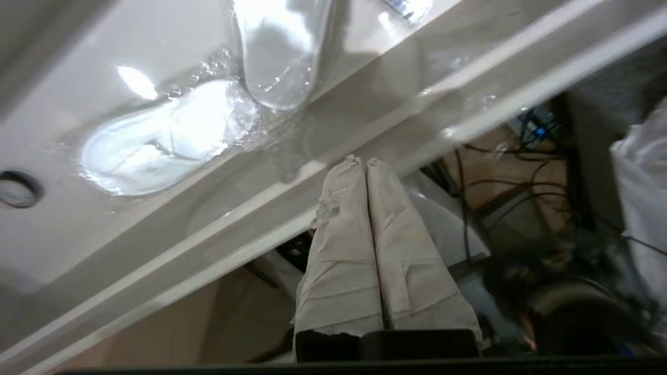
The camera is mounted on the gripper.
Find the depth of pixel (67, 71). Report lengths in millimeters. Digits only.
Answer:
402
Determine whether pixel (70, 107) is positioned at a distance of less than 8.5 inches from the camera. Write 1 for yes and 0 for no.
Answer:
0
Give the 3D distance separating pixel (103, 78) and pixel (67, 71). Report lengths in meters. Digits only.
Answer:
0.041
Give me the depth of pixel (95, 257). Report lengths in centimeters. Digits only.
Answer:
59.1
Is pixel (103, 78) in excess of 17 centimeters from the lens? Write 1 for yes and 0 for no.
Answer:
1
